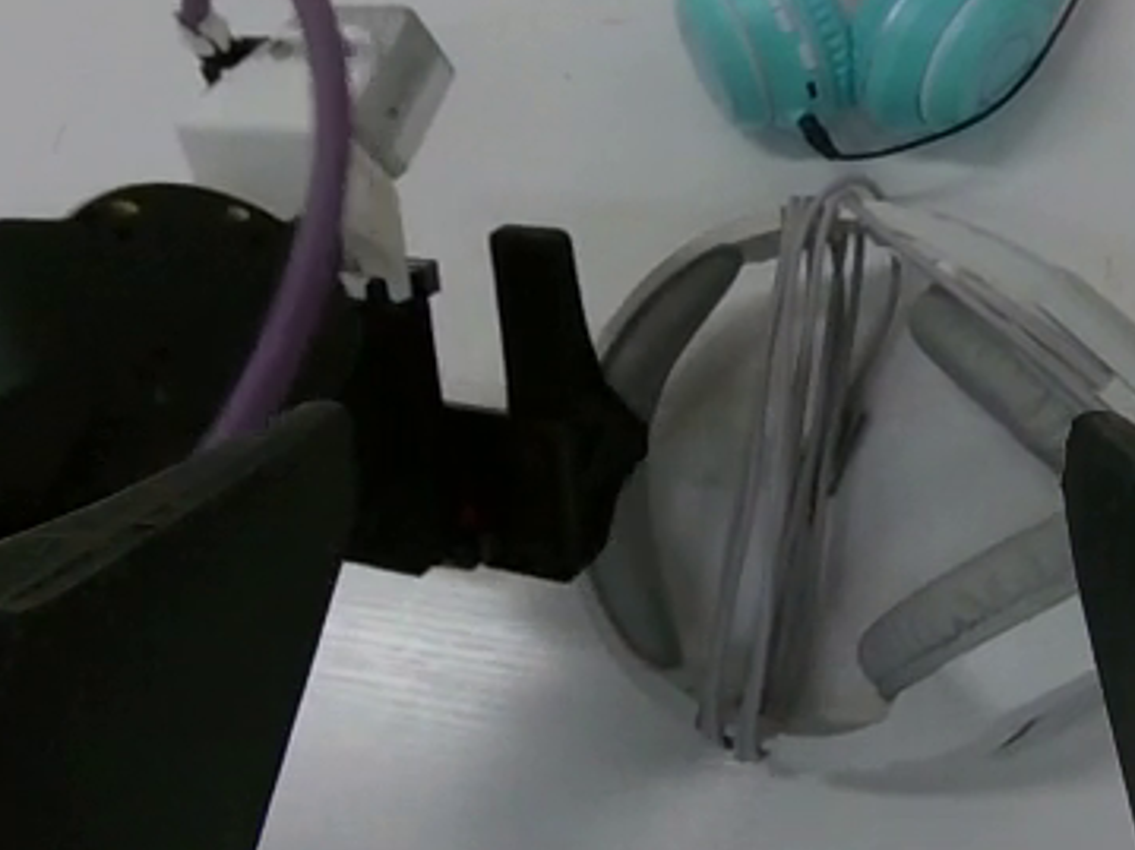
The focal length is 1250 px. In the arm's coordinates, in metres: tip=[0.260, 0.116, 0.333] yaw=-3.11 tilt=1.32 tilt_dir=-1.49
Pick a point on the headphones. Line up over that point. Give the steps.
Headphones: at (959, 17)
Spot straight below the gripper: (894, 691)
Gap right in the image ≈ 0.035 m
Gap up in the image ≈ 0.236 m
Image right, in the arm's axes = (cos(yaw), sin(yaw)) = (cos(-3.11), sin(-3.11)) = (-1.000, -0.032)
Image up, in the arm's axes = (-sin(yaw), cos(yaw)) = (0.032, -1.000)
Move = gap right × image right + gap up × image up = 0.035 × (-1.000, -0.032) + 0.236 × (0.032, -1.000) = (-0.027, -0.237) m
Target = tip + move = (0.260, 0.116) + (-0.027, -0.237) = (0.233, -0.121) m
Distance to move = √((-0.027)² + (-0.237)²) = 0.239 m
Lined up before the move (within 0.02 m)? 0.239 ≥ 0.02, so no
